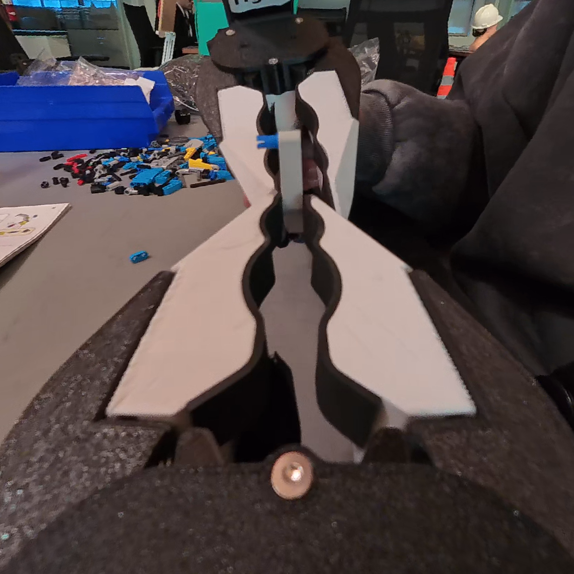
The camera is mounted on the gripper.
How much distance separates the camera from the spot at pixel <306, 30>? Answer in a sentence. The estimated depth of the spot at pixel <306, 30> from the camera is 207 millimeters.
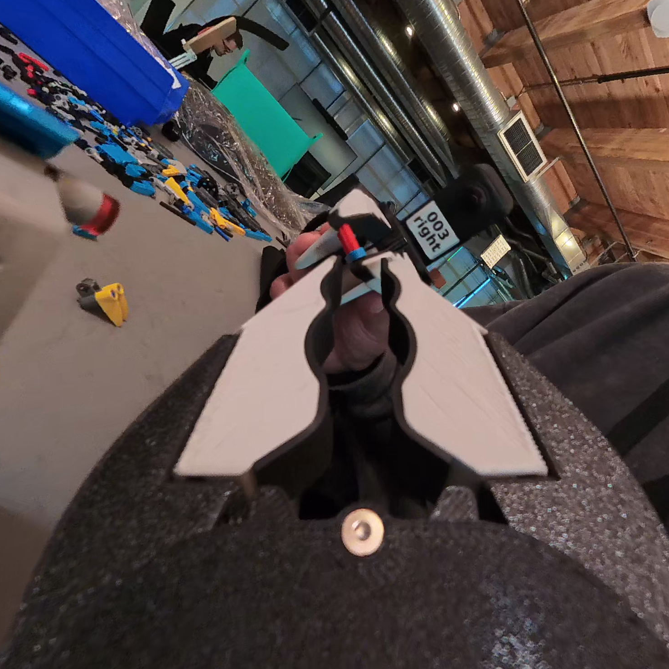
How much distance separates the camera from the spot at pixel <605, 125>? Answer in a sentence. The estimated depth of the spot at pixel <605, 125> from the camera is 3233 millimeters.
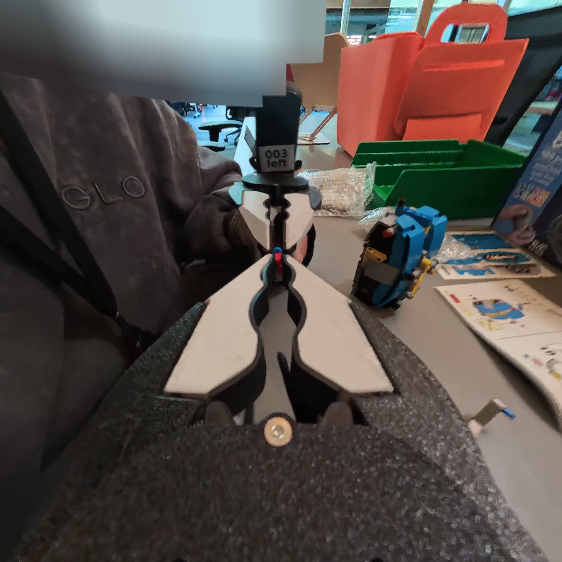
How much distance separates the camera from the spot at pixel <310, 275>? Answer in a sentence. The estimated depth of the spot at pixel <310, 275> from the camera is 111 millimeters.
